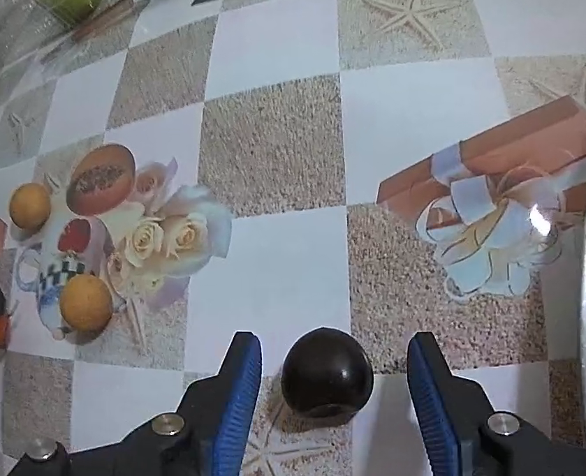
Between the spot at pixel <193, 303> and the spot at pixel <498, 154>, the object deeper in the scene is the spot at pixel <193, 303>.
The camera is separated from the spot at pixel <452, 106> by 15 cm.
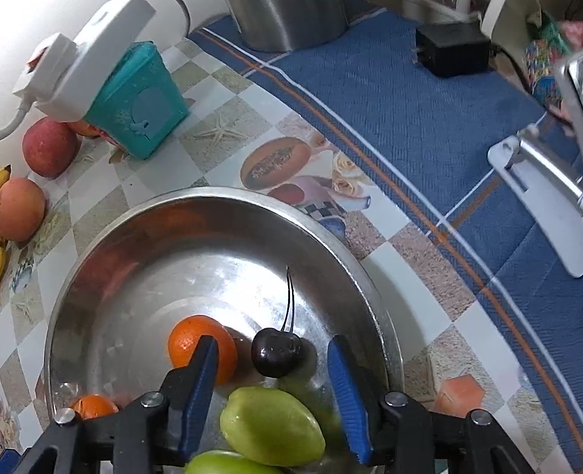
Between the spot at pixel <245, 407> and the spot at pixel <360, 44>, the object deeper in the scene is the spot at pixel <360, 44>.
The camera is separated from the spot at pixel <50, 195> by 27 cm.
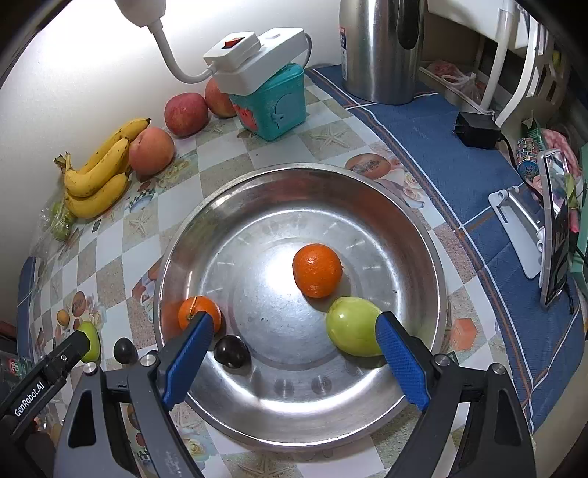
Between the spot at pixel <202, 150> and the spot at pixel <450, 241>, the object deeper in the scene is the spot at pixel <202, 150>.
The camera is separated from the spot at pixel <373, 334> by 13 cm.
